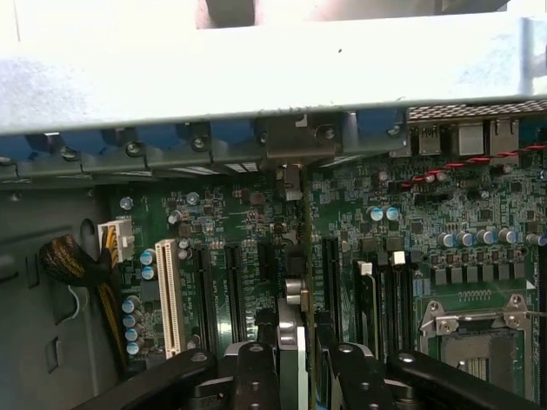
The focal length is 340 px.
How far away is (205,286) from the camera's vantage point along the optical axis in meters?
0.216

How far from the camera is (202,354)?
0.341 ft

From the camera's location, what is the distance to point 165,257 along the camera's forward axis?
8.11 inches

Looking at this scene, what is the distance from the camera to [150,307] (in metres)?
0.218

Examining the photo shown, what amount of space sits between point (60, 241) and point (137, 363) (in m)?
0.108

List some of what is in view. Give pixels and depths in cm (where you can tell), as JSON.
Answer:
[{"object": "motherboard", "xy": [483, 249], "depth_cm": 22.2}, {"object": "gpu", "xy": [292, 284]}]

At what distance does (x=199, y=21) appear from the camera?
0.746 feet

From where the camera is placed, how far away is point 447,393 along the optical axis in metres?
0.090

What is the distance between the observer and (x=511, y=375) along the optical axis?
226 millimetres

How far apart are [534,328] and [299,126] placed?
232 millimetres

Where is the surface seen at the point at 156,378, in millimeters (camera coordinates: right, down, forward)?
(-32, 47, 91)

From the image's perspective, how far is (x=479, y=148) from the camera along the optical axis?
191 mm

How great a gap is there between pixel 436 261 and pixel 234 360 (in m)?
0.163

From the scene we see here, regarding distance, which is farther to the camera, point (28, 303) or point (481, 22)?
point (28, 303)

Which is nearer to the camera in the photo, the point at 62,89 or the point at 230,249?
the point at 62,89

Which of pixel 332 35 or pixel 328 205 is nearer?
pixel 332 35

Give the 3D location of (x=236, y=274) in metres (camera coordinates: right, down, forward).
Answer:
(-0.024, 0.044, 0.217)

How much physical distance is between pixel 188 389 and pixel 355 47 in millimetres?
96
